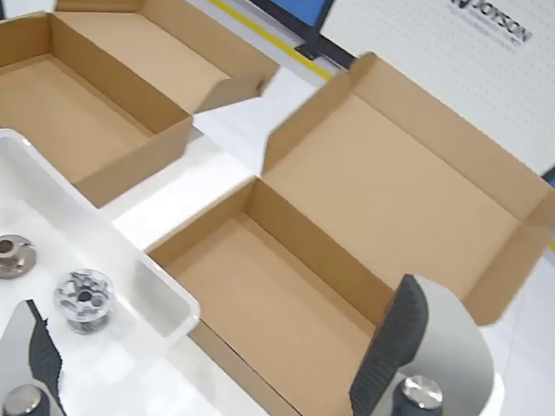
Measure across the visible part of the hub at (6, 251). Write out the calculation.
Actual span ≈ 4.9 cm
Endpoints: (1, 235), (15, 278)
Apparent span = √((15 − 1)² + (278 − 235)²) = 45 px
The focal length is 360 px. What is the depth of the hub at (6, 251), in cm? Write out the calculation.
Distance = focal length × actual span ÷ apparent span = 360 × 4.9 ÷ 45 = 39.2 cm
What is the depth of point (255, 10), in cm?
196.1
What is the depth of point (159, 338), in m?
0.39
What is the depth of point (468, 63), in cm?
149.8
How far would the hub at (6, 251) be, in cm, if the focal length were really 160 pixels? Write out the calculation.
Distance = focal length × actual span ÷ apparent span = 160 × 4.9 ÷ 45 = 17.4 cm
